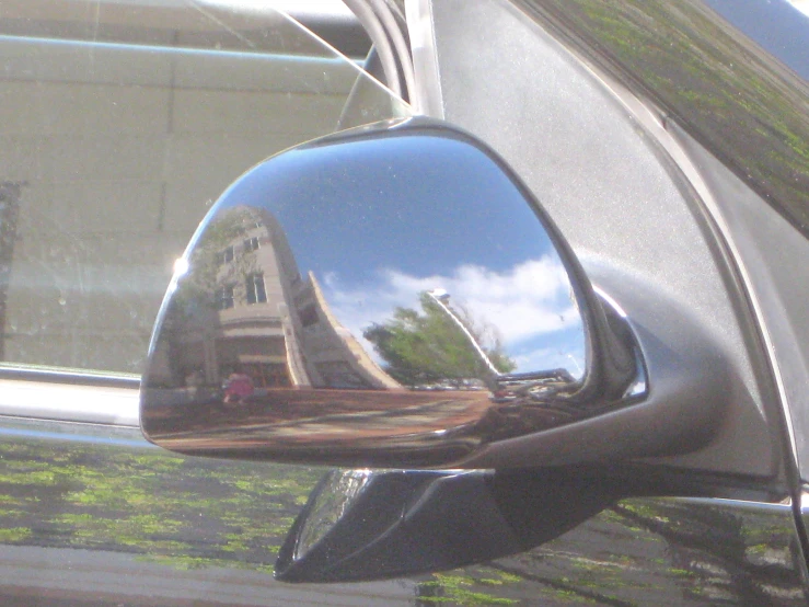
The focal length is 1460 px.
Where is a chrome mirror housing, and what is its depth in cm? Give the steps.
Location: (382, 311)
Edges: (159, 324), (619, 311)
Span in the image = √((619 - 159)² + (324 - 311)²) = 460 px
Actual span ≈ 21.5 cm
Distance = focal length × actual span / span in the image = 1460 × 21.5 / 460 = 68.2 cm
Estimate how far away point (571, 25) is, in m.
0.853
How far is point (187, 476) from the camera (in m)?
0.867
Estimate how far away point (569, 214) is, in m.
0.865
